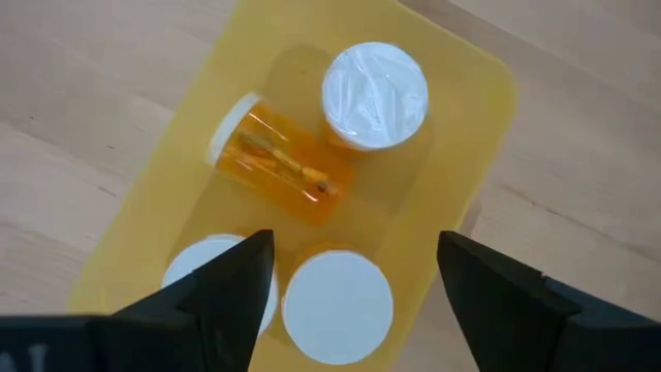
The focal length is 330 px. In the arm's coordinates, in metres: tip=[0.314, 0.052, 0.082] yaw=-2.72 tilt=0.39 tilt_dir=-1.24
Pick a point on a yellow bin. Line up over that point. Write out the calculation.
Yellow bin: at (453, 134)
Spot straight below the gripper: (343, 218)
Error right in the picture: about 0.069 m
Error up in the picture: about 0.051 m
Picture right, in the arm's axes = (cos(yaw), sin(yaw)) = (cos(-2.72), sin(-2.72)) = (-0.912, -0.409)
Picture up, in the arm's axes = (-sin(yaw), cos(yaw)) = (0.409, -0.912)
Move = error right * picture right + error up * picture up = 0.069 * (-0.912, -0.409) + 0.051 * (0.409, -0.912) = (-0.042, -0.075) m
Target = tip + move = (0.314, 0.052) + (-0.042, -0.075) = (0.272, -0.023) m
Distance to move = sqrt((-0.042)^2 + (-0.075)^2) = 0.086 m
Lined up already (within 0.02 m)? 0.086 >= 0.02, so no
